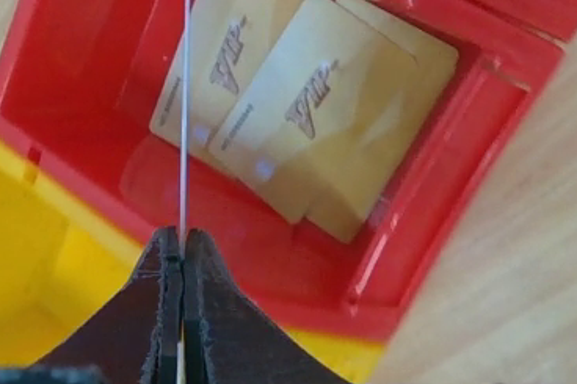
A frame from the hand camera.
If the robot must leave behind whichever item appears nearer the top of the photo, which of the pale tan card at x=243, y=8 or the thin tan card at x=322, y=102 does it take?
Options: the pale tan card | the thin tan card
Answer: the thin tan card
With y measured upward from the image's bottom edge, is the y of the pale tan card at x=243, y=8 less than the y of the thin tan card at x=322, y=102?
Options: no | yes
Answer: no
